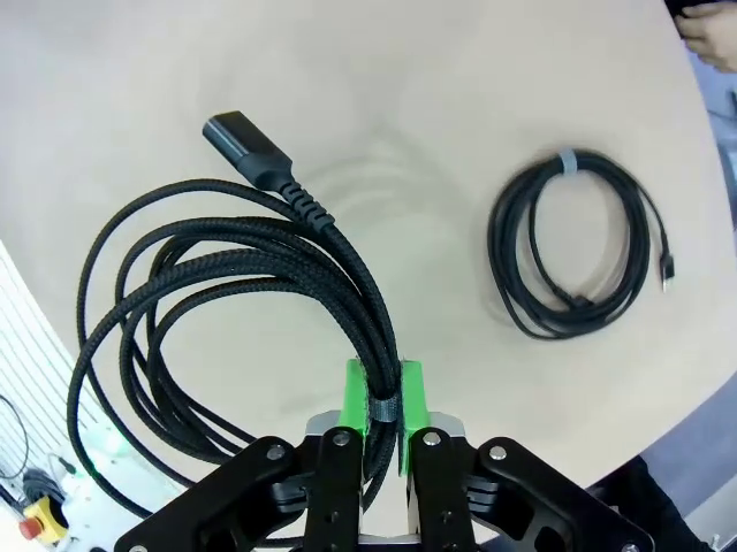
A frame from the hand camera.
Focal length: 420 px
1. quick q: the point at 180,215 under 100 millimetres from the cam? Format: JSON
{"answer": false}
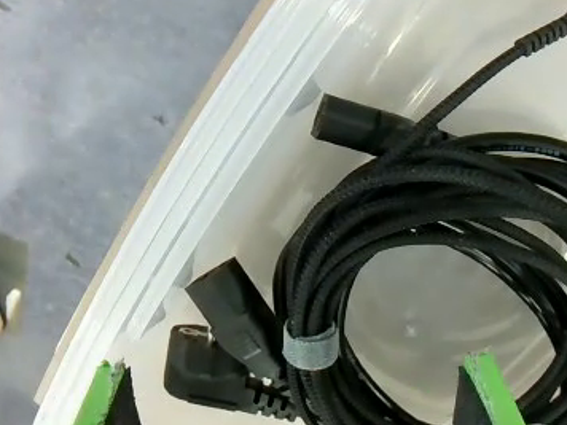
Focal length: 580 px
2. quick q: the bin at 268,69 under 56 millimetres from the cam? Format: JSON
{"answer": false}
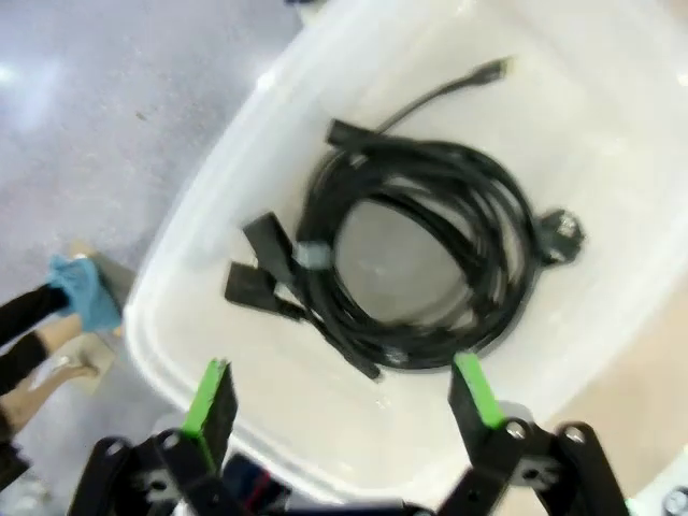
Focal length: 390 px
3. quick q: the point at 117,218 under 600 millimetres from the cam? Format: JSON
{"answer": false}
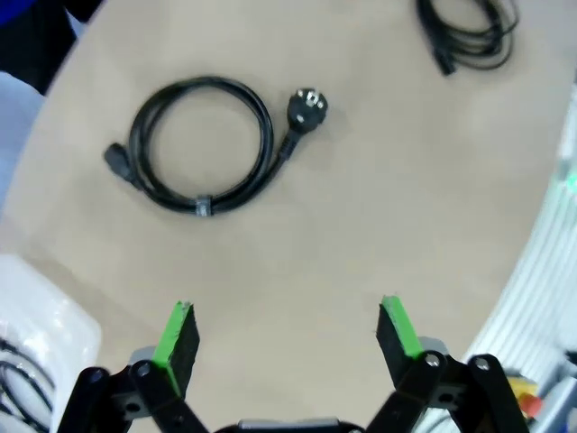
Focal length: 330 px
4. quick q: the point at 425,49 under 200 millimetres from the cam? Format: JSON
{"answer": false}
